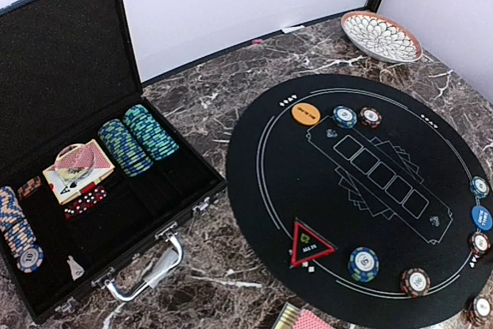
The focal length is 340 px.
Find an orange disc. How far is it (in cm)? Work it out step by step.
Location: (307, 115)
Edges: (292, 114), (319, 114)
Apparent size = 319 − 292 = 27 px
True size ≈ 4.7 cm
Distance from the camera = focal length × true size / apparent size = 340 × 4.7 / 27 = 59.2 cm
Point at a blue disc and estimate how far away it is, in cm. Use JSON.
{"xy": [482, 217], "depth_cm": 51.8}
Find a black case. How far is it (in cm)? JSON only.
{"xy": [52, 70], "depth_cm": 36.3}
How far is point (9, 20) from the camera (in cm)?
28.2
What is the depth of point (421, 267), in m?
0.451
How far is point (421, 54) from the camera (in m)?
0.719
